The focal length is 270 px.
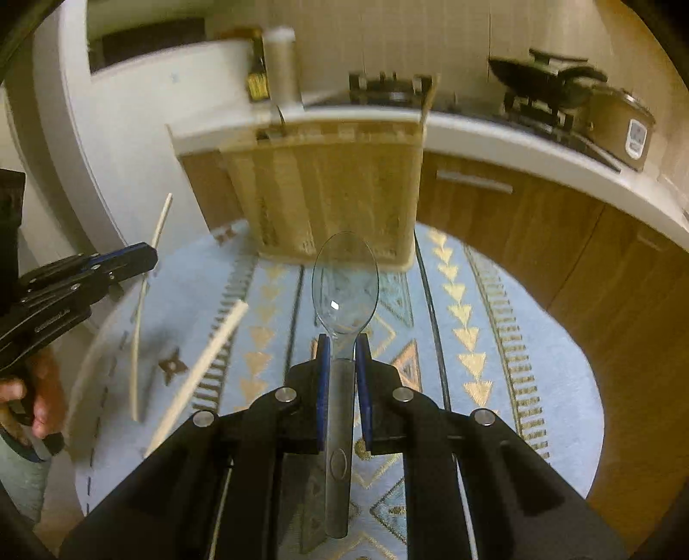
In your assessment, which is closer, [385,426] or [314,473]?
[385,426]

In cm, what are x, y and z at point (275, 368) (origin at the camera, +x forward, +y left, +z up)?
(21.8, 5.9, -7.6)

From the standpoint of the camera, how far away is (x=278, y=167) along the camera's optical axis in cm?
21.3

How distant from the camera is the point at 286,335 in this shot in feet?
0.788

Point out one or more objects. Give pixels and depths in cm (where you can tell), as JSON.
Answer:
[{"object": "clear plastic spoon", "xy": [344, 280]}, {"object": "holder", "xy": [327, 189], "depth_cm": 22.1}, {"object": "light blue patterned cloth", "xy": [473, 301], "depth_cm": 24.3}]

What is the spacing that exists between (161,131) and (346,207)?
0.597 m

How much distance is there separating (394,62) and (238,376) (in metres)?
1.016

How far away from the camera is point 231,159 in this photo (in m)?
0.215

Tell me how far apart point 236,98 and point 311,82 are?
1.077 ft

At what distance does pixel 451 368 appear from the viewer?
203mm

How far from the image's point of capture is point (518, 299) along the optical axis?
23.8 cm

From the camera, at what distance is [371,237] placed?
25.5 cm

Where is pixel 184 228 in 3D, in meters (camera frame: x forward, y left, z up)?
(0.641, 0.445, 0.148)

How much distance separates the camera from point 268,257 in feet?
1.024

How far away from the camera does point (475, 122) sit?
1.194 feet

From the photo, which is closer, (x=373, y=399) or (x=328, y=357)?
(x=373, y=399)

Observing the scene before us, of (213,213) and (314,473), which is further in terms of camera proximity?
(213,213)

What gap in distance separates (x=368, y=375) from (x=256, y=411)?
0.039 meters
